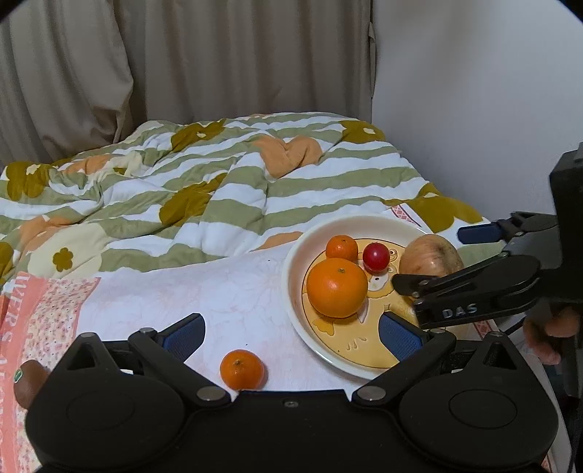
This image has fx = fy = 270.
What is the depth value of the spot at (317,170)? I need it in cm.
79.0 cm
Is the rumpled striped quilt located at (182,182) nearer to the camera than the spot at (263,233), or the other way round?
the spot at (263,233)
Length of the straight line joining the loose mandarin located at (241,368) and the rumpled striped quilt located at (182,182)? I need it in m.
0.687 m
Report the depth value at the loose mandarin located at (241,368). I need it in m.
0.203 m
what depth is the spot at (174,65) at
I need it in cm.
91.8 cm
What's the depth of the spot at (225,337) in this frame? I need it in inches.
9.9 in
